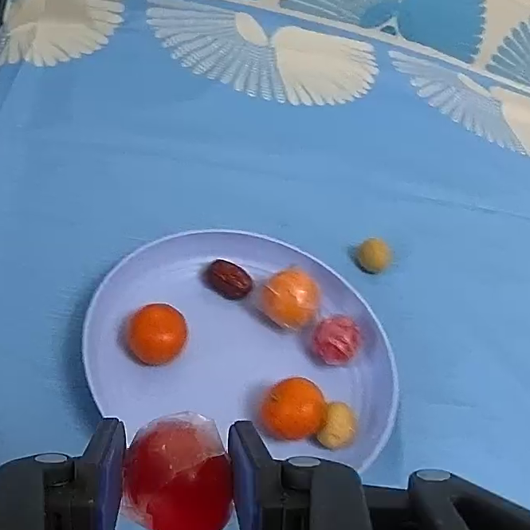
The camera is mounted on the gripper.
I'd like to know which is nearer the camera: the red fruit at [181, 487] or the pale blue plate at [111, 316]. Closer: the red fruit
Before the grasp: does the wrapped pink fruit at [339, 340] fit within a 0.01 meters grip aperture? no
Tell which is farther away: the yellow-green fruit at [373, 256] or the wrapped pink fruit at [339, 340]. The yellow-green fruit, I'd say.
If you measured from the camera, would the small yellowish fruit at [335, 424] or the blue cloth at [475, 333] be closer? The small yellowish fruit is the nearer one.
